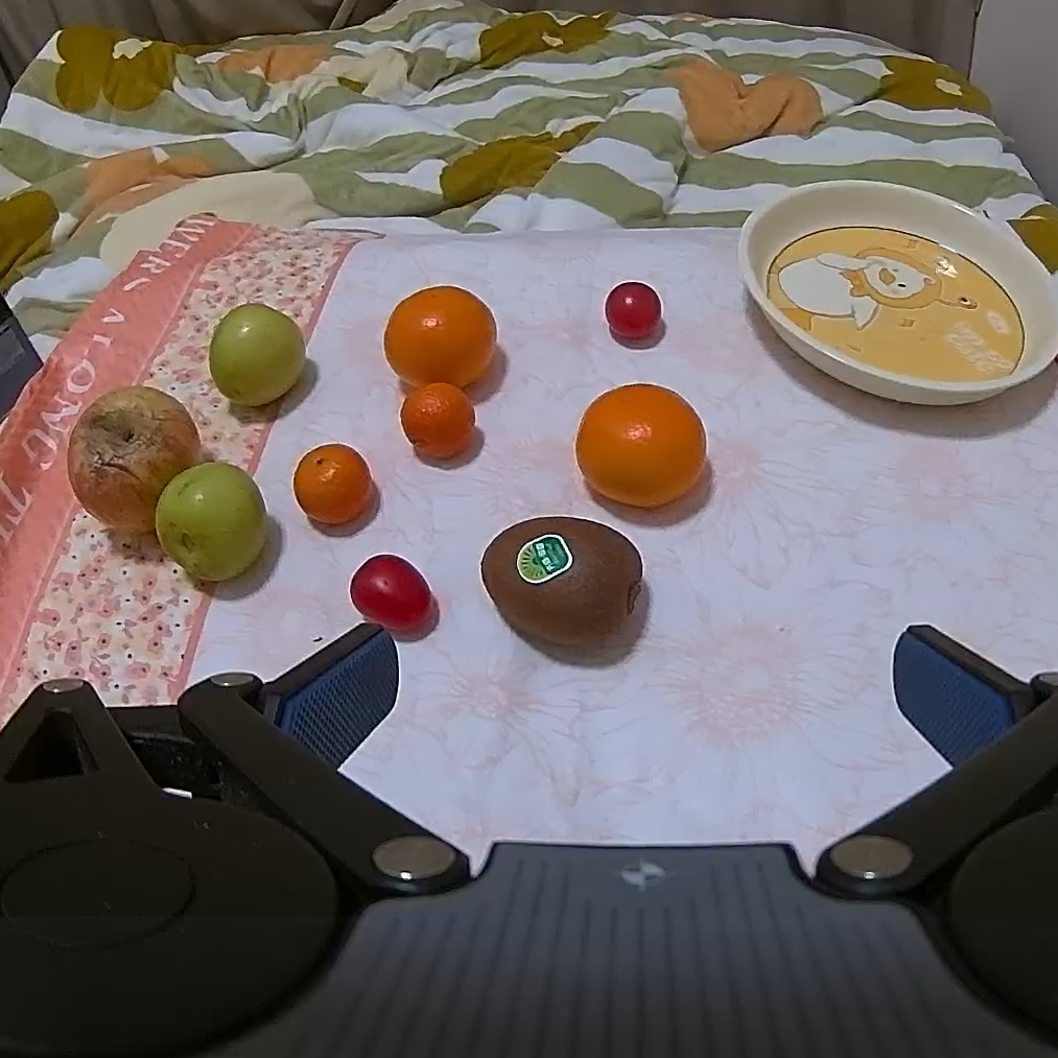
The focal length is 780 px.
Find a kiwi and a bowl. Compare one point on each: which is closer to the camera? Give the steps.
Kiwi: at (562, 580), depth ≈ 28.8 cm
Bowl: at (898, 292), depth ≈ 45.9 cm
Compare the depths: 28.8 < 45.9
Answer: kiwi
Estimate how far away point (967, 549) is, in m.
0.34
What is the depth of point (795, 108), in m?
0.99
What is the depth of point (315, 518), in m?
0.34
